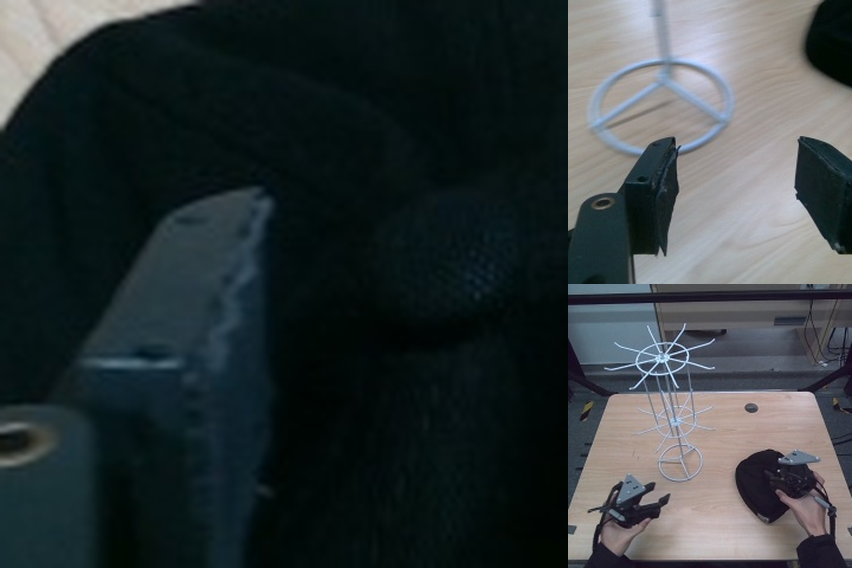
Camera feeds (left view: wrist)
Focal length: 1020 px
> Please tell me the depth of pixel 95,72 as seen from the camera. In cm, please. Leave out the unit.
18.6
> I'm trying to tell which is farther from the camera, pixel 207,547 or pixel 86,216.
pixel 86,216
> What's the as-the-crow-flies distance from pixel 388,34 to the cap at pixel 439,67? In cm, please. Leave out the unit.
1.2
